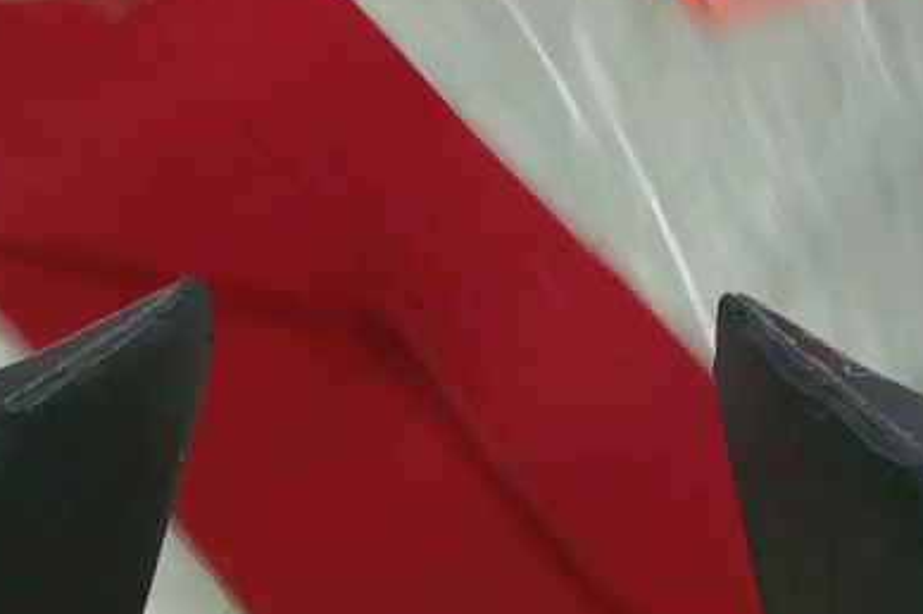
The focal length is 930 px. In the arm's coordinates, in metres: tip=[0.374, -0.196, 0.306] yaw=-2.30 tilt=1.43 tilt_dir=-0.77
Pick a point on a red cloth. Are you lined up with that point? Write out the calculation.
Red cloth: at (460, 498)
Where the gripper would land if lowered vertically: (307, 583)
Gap right in the image ≈ 0.062 m
Gap up in the image ≈ 0.038 m
Image right, in the arm's axes = (cos(yaw), sin(yaw)) = (cos(-2.30), sin(-2.30)) = (-0.666, -0.746)
Image up, in the arm's axes = (-sin(yaw), cos(yaw)) = (0.746, -0.666)
Move = gap right · image right + gap up · image up = 0.062 · (-0.666, -0.746) + 0.038 · (0.746, -0.666) = (-0.013, -0.072) m
Target = tip + move = (0.374, -0.196) + (-0.013, -0.072) = (0.361, -0.268) m
Length of the move = √((-0.013)² + (-0.072)²) = 0.073 m
Lined up (within 0.02 m)? 0.073 ≥ 0.02, so no
